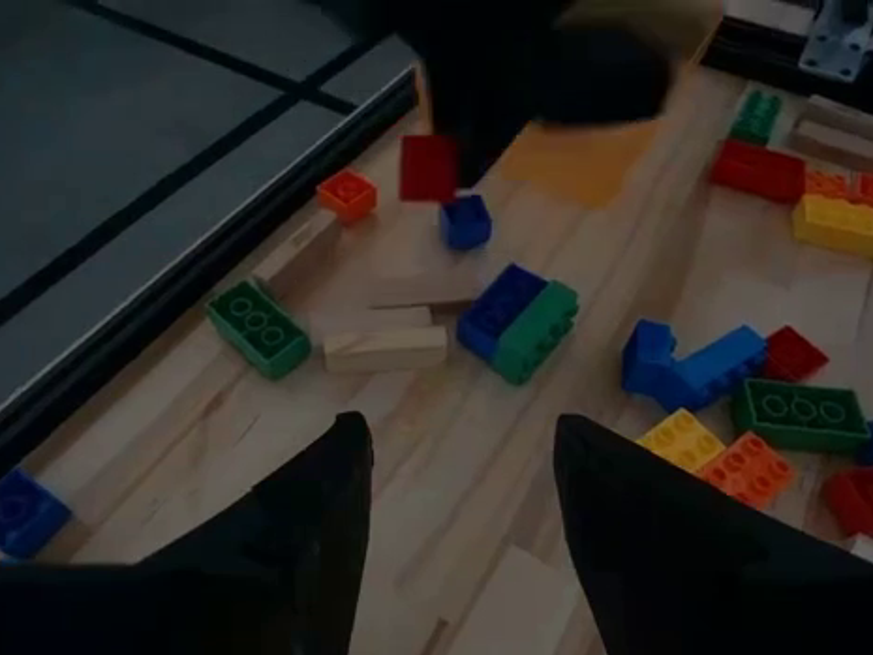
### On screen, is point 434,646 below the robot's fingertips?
yes

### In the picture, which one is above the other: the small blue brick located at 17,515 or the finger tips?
the finger tips

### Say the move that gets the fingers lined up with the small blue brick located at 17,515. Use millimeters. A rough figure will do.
208 mm to the left, 127 mm down

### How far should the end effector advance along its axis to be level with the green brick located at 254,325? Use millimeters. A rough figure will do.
about 265 mm

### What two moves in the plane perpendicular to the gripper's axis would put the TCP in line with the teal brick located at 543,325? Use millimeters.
65 mm to the right, 58 mm down

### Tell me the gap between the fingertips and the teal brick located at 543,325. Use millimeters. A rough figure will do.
about 263 mm

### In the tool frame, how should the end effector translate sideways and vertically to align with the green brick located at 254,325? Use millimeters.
112 mm to the left, 64 mm down

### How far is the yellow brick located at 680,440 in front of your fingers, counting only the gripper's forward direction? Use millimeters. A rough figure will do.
about 198 mm

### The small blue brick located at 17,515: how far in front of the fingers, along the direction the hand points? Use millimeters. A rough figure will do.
about 155 mm

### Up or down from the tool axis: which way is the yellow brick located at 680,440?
down

